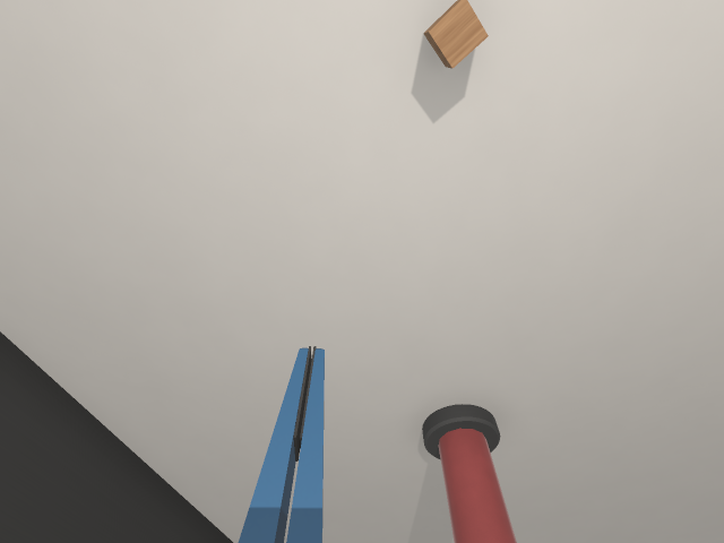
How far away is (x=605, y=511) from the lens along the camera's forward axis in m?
0.541

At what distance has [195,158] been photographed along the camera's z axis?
0.273 m

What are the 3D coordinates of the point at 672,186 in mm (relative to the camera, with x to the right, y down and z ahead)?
(241, -66, 276)

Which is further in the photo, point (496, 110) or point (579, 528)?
point (579, 528)

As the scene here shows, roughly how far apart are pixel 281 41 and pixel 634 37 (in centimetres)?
22.5

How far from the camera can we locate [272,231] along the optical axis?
0.304 meters

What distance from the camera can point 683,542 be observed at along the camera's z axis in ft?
1.930

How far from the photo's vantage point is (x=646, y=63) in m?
0.234

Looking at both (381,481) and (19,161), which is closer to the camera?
(19,161)

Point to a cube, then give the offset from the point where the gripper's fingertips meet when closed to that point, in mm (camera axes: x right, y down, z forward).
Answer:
[456,33], offset (70, -164, 98)

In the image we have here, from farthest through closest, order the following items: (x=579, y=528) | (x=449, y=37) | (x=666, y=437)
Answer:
(x=579, y=528) → (x=666, y=437) → (x=449, y=37)

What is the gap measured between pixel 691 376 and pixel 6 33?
2.178 feet

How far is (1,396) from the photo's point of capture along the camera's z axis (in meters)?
0.375

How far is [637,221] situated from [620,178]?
0.147ft

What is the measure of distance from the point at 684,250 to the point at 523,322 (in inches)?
5.66

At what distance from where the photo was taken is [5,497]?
0.357 m

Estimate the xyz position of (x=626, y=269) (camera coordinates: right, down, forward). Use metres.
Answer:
(0.235, -0.002, 0.316)

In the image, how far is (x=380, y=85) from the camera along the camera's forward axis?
0.244m
